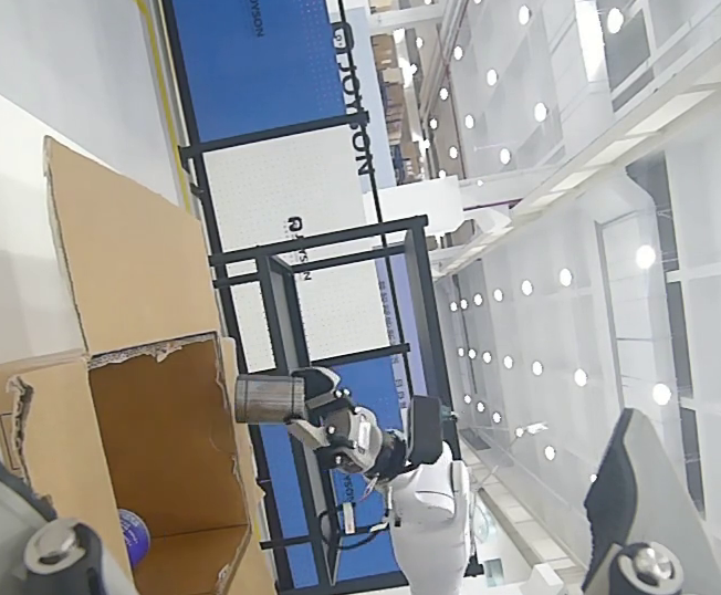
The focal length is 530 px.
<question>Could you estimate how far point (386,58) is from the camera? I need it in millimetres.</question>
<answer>~6659 millimetres.</answer>
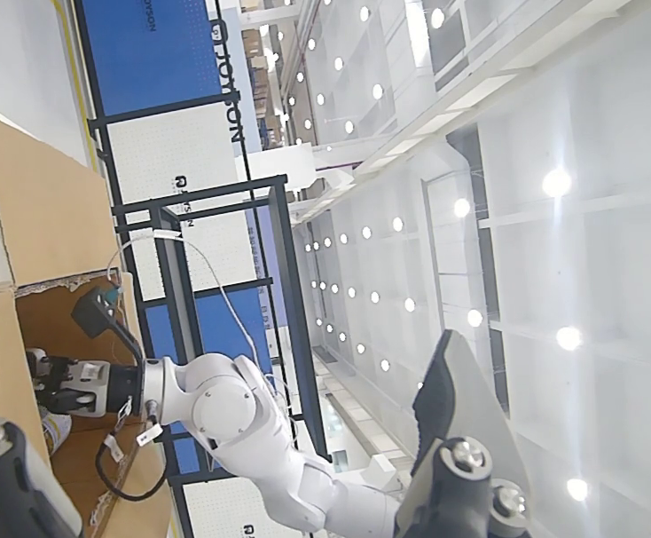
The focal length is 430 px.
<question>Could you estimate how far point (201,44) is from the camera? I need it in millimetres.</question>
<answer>~3280 millimetres.</answer>
